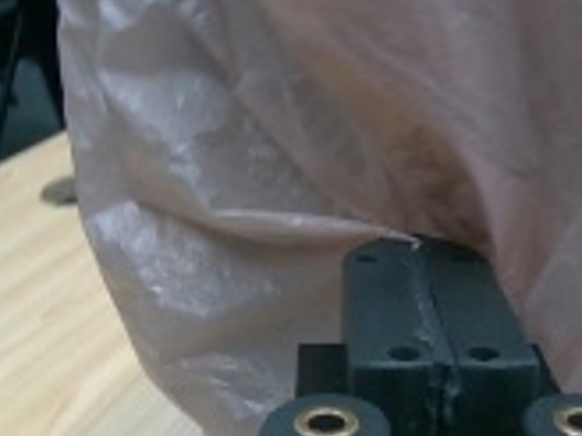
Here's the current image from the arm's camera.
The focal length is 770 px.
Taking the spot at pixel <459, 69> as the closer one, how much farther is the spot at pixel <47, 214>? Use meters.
~0.42 m.
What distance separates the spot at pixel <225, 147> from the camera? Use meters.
~0.14 m.
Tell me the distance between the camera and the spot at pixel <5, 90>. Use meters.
~2.08 m.
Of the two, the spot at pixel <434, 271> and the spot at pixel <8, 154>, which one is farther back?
The spot at pixel <8, 154>.
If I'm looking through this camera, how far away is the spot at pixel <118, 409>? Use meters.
~0.37 m.
